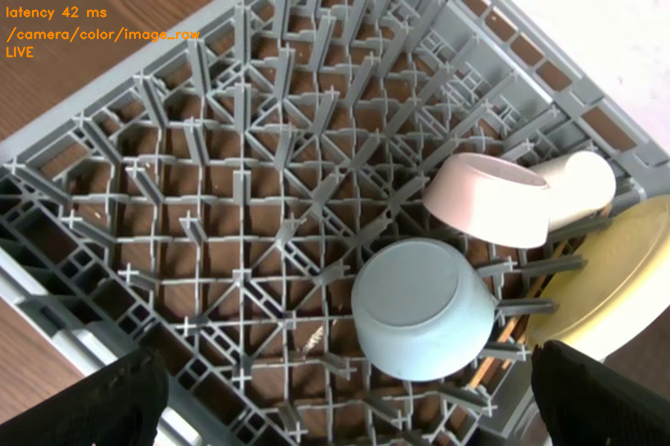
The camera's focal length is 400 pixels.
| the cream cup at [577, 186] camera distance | 369 mm |
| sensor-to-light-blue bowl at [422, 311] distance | 298 mm |
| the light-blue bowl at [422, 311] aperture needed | 111 mm |
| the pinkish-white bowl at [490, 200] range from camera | 333 mm |
